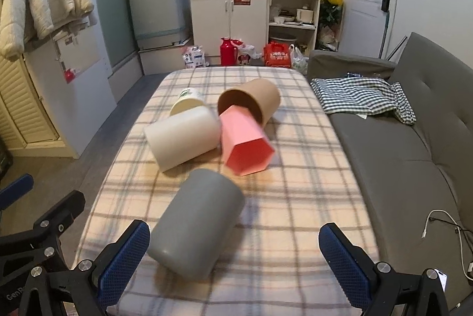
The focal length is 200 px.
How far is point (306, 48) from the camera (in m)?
1.823
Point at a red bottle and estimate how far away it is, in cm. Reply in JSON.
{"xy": [228, 51], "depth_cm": 146.8}
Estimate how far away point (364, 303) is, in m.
0.054
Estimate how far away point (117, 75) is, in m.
1.420
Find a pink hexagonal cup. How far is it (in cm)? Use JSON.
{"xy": [248, 151], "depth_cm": 26.0}
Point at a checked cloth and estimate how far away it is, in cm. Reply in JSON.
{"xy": [272, 306], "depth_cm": 17.0}
